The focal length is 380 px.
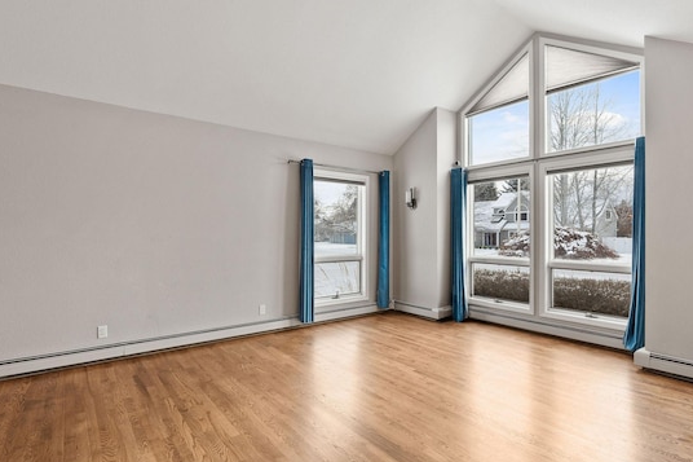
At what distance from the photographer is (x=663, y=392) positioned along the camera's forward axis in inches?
114

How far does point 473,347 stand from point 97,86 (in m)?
4.73

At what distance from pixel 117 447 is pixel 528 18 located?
5.59 m

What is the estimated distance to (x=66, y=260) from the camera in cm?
382

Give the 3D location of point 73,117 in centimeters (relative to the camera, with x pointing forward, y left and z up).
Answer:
(387, 267, 111)

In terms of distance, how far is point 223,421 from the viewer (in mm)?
2633

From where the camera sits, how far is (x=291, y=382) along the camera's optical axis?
10.8 ft

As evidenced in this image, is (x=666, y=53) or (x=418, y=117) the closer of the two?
(x=666, y=53)

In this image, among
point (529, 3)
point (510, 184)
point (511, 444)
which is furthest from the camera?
point (510, 184)

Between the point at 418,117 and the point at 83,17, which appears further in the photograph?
the point at 418,117

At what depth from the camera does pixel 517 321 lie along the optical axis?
16.2 ft

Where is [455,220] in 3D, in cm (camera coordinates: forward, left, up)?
(554, -164, 15)

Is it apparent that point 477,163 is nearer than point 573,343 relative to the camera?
No

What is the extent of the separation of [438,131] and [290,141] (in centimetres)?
217

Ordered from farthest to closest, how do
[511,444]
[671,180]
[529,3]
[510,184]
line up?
[510,184], [529,3], [671,180], [511,444]

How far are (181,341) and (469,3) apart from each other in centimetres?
491

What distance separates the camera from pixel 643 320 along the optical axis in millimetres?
3574

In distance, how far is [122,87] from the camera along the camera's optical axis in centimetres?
392

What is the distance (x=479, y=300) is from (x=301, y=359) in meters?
2.86

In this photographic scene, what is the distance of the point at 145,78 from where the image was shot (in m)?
3.90

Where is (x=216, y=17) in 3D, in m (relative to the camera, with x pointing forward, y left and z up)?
(3.51, 1.16, 1.92)

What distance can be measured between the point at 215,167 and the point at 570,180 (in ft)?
14.2

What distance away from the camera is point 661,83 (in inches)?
130
